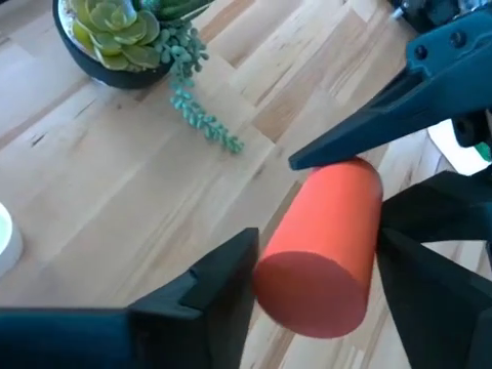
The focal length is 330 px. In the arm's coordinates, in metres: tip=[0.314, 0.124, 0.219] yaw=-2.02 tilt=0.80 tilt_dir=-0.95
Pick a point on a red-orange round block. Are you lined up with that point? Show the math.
Red-orange round block: at (328, 241)
Spot straight below the gripper: (323, 245)
Gap right in the image ≈ -0.015 m
Gap up in the image ≈ -0.004 m
Image right, in the arm's axes = (cos(yaw), sin(yaw)) = (cos(-2.02), sin(-2.02)) = (-0.434, -0.901)
Image up, in the arm's axes = (-sin(yaw), cos(yaw)) = (0.901, -0.434)
Move = gap right × image right + gap up × image up = -0.015 × (-0.434, -0.901) + (-0.004) × (0.901, -0.434) = (0.003, 0.015) m
Goal = tip + move = (0.314, 0.124) + (0.003, 0.015) = (0.317, 0.139) m
Distance to move = √(0.003² + 0.015²) = 0.015 m
Lined up (within 0.02 m)? 0.015 < 0.02, so yes
